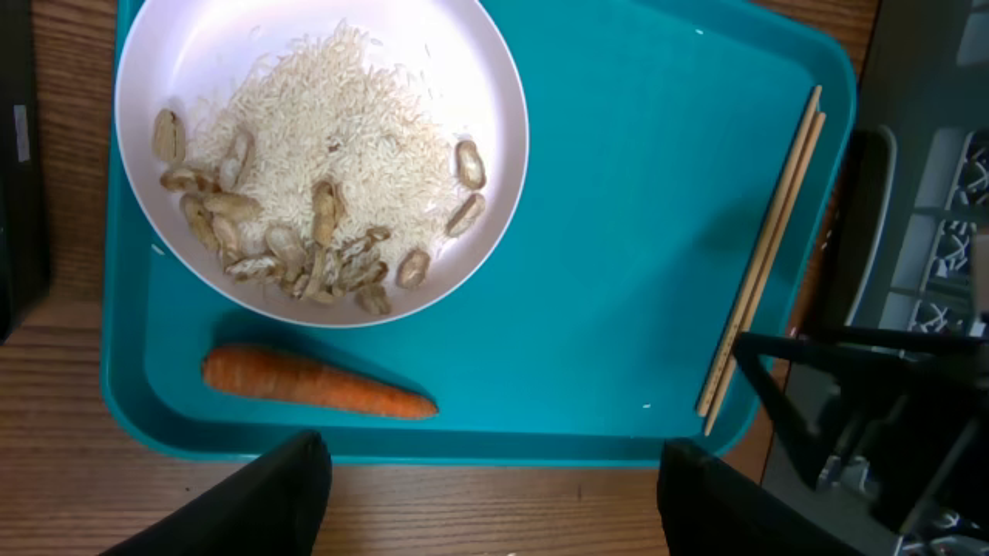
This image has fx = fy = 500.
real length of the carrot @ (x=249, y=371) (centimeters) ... 11.8
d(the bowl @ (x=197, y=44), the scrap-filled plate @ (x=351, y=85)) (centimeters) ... 6.8
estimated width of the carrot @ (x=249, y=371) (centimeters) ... 2.1
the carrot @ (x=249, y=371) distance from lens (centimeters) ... 24.7
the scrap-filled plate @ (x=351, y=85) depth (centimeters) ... 24.4
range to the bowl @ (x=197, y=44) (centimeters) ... 22.2
